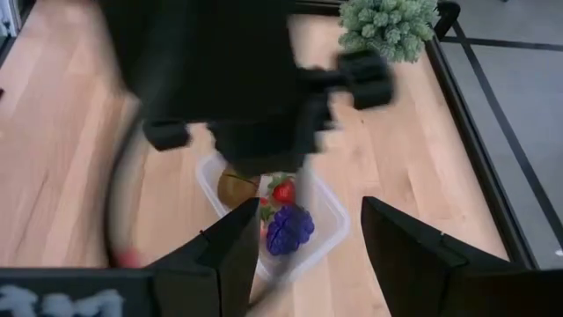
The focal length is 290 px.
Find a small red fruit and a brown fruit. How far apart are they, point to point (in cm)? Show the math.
Small red fruit: at (284, 190), depth ≈ 35.9 cm
Brown fruit: at (237, 187), depth ≈ 33.3 cm
Gap across the image ≈ 5.5 cm
Depth gap = 35.9 - 33.3 = 2.6 cm
Total distance = √(gap across the image² + depth gap²) = √(5.5² + 2.6²) = 6.1 cm
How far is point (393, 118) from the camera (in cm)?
47.2
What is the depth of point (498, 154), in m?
1.56
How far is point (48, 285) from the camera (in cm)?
3.5
